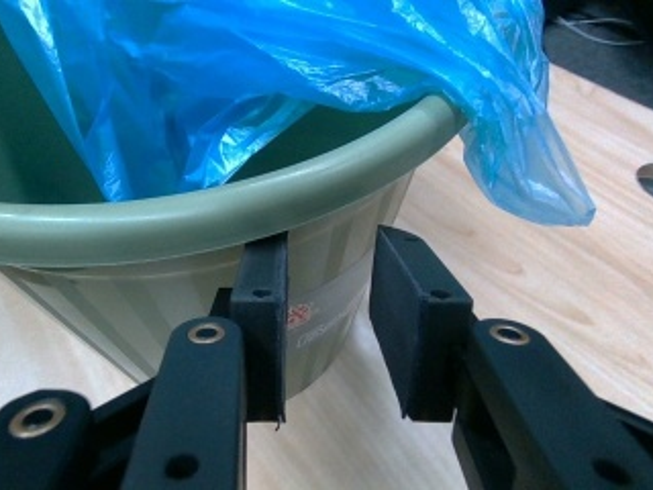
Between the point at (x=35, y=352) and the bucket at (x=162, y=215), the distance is 9.8 inches.
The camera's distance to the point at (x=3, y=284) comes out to 11.4 inches.
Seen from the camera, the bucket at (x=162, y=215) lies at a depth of 3.2 inches.
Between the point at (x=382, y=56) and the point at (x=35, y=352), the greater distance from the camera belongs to the point at (x=35, y=352).
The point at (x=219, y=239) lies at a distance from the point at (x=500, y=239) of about 11.4 inches.
